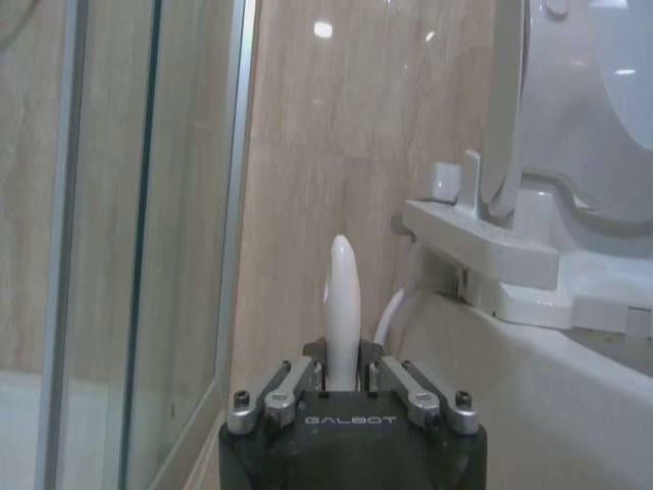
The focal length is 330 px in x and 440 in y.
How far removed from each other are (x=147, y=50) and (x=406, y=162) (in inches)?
21.26

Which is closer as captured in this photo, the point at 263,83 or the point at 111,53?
the point at 111,53

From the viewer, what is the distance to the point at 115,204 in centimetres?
33.0

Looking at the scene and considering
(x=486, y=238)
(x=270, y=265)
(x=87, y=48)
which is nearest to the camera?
(x=87, y=48)

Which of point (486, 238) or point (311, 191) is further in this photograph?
point (311, 191)

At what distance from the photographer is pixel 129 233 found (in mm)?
351

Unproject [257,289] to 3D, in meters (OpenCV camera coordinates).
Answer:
(-0.159, 0.063, 0.715)

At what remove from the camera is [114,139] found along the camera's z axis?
0.32 m

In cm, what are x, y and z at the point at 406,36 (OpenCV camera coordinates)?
(17.0, -36.2, 74.1)

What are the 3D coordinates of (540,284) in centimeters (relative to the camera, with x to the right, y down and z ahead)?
(25.4, 3.1, 40.0)

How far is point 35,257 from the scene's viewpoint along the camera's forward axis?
715 millimetres

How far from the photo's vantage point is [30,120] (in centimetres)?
69.0

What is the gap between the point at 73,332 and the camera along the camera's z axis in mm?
297

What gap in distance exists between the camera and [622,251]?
459mm

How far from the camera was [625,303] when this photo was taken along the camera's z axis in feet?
1.34

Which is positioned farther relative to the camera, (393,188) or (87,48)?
(393,188)

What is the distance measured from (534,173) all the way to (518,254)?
0.09 m

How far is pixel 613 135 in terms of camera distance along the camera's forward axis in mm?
412

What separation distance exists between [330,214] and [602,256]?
18.61 inches

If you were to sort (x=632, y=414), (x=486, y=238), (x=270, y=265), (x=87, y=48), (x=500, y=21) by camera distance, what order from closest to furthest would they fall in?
(x=632, y=414) → (x=87, y=48) → (x=486, y=238) → (x=500, y=21) → (x=270, y=265)

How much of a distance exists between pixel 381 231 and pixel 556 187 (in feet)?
1.18

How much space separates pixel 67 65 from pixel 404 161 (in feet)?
2.00

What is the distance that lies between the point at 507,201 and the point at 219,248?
52.9 cm
